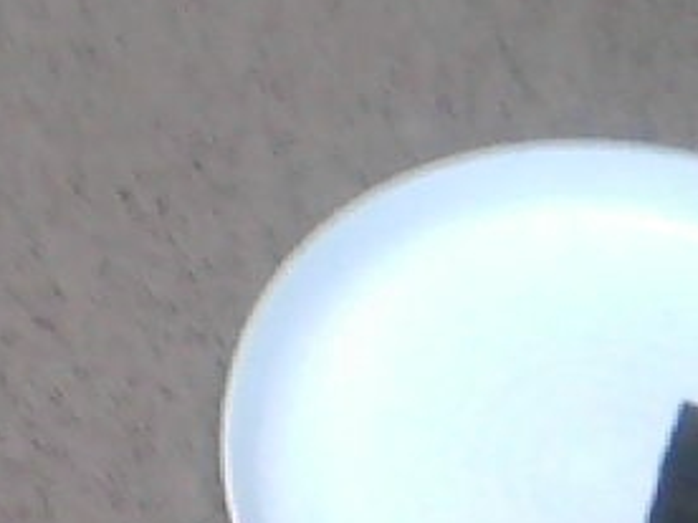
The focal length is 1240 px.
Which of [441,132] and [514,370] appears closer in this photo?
[514,370]

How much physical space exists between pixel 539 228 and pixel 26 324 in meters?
0.140

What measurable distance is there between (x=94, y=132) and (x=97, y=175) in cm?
1.8

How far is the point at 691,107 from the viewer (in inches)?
15.13

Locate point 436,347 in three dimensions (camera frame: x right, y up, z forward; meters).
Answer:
(0.022, -0.022, 0.323)

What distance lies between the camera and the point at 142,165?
14.03 inches

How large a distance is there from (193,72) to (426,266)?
0.104 meters

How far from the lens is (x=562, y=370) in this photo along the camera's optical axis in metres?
0.322

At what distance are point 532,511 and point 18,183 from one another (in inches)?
6.58

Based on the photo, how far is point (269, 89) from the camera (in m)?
0.380

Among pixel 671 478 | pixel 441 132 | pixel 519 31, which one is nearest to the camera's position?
pixel 671 478

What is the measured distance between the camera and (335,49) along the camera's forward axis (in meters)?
0.393

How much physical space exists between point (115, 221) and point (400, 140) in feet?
0.290

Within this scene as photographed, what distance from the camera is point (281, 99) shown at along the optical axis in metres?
0.377

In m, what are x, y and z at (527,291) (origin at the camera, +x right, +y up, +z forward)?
(0.047, -0.008, 0.337)

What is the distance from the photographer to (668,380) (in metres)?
0.322

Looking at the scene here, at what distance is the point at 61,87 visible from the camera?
0.375m

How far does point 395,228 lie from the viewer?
33.0 centimetres

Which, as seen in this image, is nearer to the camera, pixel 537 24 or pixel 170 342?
pixel 170 342

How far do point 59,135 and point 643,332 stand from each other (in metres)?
0.173

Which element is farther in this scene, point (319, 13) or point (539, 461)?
point (319, 13)

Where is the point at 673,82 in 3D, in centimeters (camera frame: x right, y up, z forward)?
(9.7, 5.4, 39.1)

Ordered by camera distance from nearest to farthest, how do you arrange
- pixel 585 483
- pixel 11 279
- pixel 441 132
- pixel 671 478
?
pixel 671 478, pixel 585 483, pixel 11 279, pixel 441 132
